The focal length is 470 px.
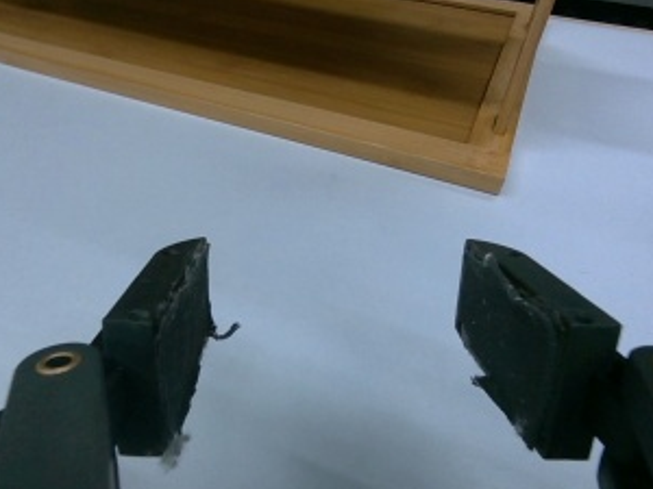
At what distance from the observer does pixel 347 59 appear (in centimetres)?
29.4

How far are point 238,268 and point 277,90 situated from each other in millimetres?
128

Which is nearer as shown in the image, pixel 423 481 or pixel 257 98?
pixel 423 481

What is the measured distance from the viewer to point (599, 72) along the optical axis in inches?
12.02

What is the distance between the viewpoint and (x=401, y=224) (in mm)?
202

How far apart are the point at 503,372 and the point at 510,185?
156 mm

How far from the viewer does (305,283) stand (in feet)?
0.58

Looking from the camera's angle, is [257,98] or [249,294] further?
[257,98]

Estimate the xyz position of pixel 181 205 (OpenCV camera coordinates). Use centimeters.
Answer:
(-6.3, -1.7, 20.3)

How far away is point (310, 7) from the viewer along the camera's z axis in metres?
0.35

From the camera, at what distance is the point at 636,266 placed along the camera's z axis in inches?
7.59

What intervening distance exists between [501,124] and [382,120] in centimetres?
5.8

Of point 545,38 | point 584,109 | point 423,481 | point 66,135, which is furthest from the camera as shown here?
point 545,38

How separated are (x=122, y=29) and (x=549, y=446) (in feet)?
1.14

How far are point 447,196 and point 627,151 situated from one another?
10.6cm

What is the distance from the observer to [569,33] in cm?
34.6

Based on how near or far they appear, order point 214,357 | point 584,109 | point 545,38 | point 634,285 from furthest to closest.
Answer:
point 545,38
point 584,109
point 634,285
point 214,357

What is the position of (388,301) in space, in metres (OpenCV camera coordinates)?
(0.022, 0.021, 0.174)

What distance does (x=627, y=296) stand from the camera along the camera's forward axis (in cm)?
18.2

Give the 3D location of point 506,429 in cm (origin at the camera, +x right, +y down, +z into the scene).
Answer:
(5.3, 5.5, 14.4)

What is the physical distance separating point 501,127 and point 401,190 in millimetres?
65

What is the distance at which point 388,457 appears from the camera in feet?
0.45

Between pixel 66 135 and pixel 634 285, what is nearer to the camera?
pixel 634 285
